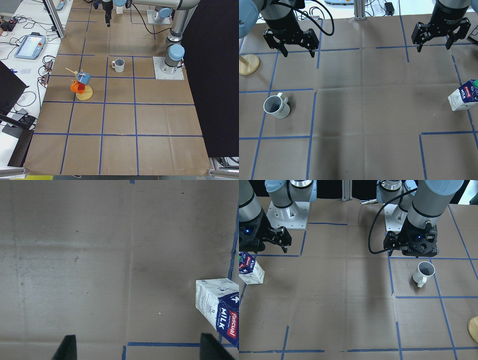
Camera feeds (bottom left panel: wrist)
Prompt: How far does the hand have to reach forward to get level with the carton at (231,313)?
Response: About 6.7 inches.

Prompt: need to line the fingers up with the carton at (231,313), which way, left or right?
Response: Confirmed: right.

